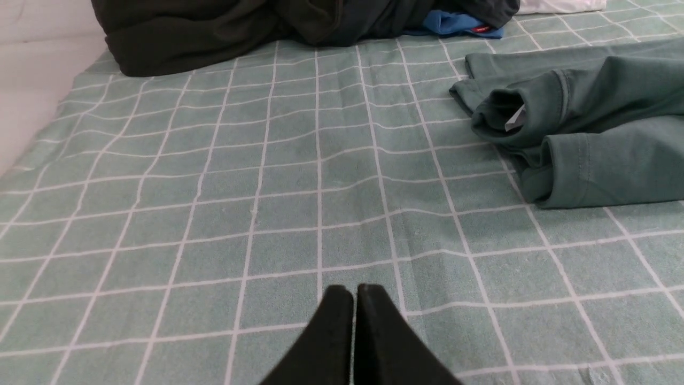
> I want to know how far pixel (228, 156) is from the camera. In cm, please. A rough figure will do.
41 cm or so.
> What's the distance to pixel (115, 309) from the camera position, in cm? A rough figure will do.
It's roughly 29 cm from the lens.
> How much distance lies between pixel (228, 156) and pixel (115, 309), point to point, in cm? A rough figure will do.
About 16 cm, straight-line.
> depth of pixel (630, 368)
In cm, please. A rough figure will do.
Estimated at 23 cm.
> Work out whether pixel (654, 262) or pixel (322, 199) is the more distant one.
It's pixel (322, 199).
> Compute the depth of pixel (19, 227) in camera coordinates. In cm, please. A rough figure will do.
Pixel (19, 227) sits about 36 cm away.
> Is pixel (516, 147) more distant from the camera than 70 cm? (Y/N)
N.
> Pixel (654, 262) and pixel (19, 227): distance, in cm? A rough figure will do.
They're about 43 cm apart.
